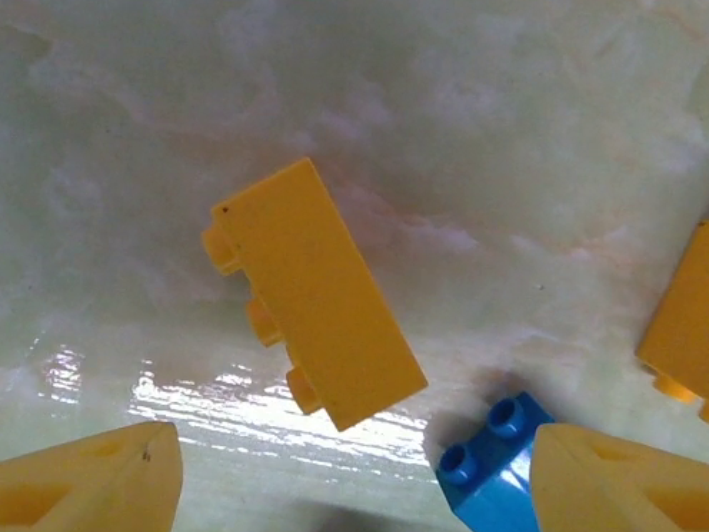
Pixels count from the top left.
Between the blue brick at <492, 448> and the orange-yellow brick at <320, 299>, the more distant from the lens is the blue brick.
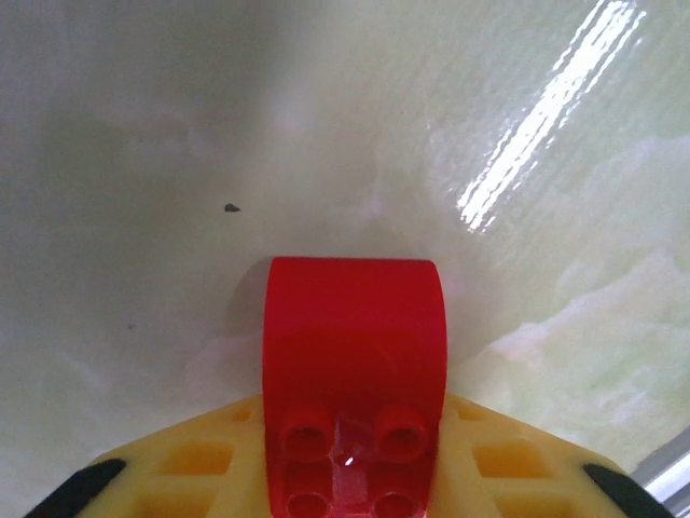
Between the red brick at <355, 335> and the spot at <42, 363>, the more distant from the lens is the spot at <42, 363>.
